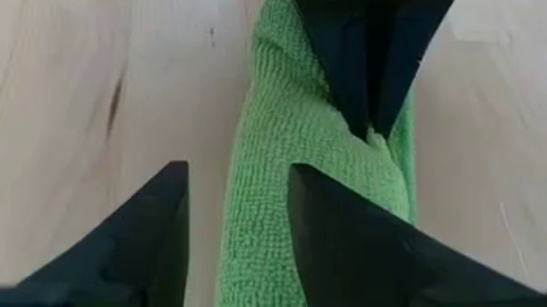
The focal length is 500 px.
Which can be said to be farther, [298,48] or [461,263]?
[298,48]

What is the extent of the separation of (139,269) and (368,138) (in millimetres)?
135

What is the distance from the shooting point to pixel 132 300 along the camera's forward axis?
55 mm

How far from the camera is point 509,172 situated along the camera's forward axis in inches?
7.99

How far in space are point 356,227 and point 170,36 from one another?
0.152m

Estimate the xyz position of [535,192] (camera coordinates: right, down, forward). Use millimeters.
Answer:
(94, 13, 201)

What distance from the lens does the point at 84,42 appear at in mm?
197

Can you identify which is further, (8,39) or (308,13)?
(8,39)

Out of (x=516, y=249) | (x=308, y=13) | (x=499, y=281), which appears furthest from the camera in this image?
(x=516, y=249)

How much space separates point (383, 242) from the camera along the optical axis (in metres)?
0.075

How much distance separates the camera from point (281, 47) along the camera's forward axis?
18.4cm

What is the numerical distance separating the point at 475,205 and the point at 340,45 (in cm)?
7.8

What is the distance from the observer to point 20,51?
188 mm

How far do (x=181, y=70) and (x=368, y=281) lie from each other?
144mm

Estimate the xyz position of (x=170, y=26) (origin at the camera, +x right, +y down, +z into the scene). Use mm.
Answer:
(-44, -55, 209)

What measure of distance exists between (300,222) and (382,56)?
8.9cm

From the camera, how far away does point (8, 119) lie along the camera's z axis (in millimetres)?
172

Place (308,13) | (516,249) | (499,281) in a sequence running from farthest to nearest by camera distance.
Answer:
(516,249) → (308,13) → (499,281)

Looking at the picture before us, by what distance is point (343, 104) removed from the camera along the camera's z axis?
0.578ft

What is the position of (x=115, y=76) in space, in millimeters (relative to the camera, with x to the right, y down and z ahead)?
(-63, -31, 191)

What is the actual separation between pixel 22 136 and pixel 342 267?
5.39 inches

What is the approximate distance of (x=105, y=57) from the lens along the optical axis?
19.4cm

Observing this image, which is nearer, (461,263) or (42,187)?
(461,263)
